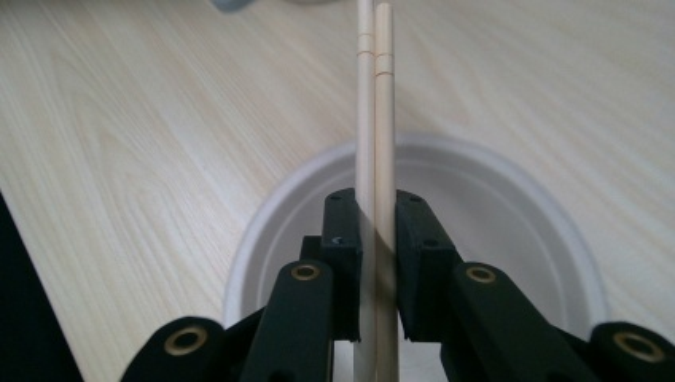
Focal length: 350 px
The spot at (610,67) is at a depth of 0.186 metres.
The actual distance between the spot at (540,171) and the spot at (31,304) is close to 0.283 metres.
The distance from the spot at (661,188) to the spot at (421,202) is 0.148 metres.
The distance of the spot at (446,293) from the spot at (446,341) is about 0.010 metres.
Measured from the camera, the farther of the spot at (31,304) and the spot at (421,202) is the spot at (31,304).
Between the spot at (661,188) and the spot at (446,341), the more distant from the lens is the spot at (661,188).
